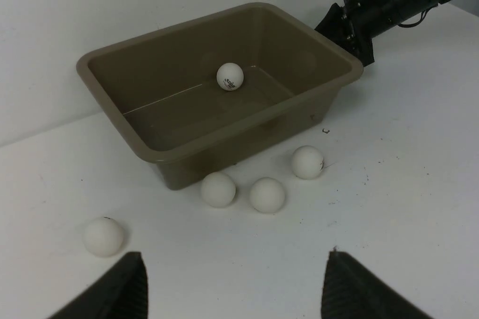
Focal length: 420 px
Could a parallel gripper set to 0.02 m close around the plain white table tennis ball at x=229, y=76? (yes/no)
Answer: No
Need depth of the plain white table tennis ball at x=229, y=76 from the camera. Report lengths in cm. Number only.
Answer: 61.6
